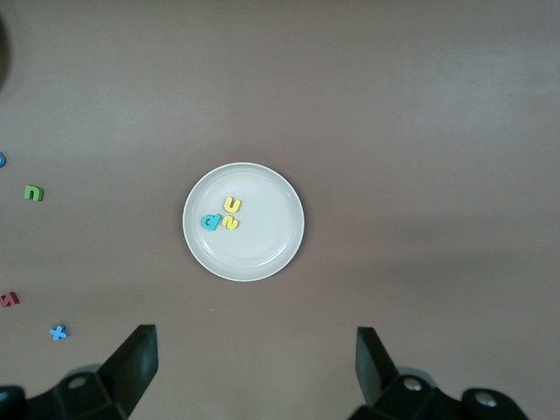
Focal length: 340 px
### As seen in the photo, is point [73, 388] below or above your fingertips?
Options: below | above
below

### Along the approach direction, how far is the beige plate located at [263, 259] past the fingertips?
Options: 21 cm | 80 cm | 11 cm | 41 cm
41 cm

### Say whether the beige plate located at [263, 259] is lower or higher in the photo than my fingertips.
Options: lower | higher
higher

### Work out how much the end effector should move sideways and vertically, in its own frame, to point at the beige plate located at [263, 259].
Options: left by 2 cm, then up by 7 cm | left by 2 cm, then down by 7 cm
left by 2 cm, then down by 7 cm

